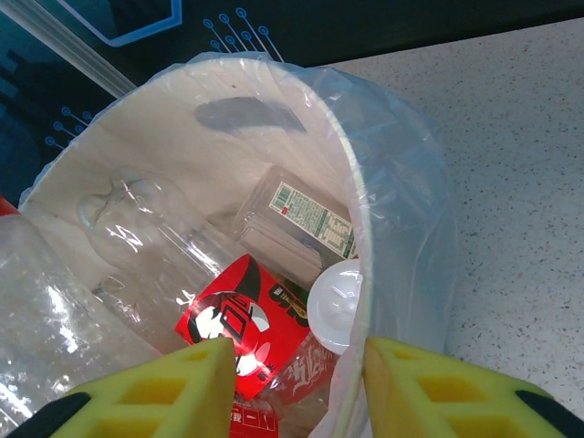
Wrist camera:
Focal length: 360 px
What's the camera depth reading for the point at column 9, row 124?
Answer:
Its depth is about 67 centimetres.
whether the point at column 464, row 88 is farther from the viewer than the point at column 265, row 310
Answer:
Yes.
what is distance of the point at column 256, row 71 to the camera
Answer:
17 centimetres, roughly.
